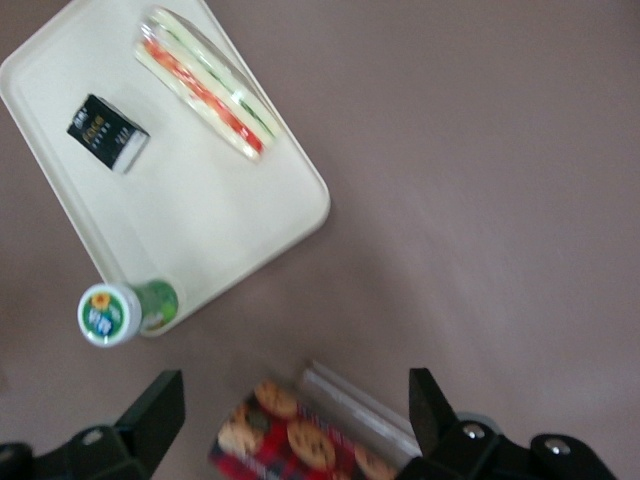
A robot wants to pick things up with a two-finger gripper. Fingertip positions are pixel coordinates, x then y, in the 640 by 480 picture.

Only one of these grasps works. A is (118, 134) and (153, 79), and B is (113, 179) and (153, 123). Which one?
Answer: B

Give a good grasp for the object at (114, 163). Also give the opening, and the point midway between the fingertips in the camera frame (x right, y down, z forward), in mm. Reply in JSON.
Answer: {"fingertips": [[96, 162], [131, 108]], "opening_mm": 73, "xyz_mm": [-238, -119, 434]}

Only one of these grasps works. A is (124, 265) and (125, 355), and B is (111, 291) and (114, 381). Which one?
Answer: A

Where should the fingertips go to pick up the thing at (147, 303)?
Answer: [[114, 272], [153, 340]]

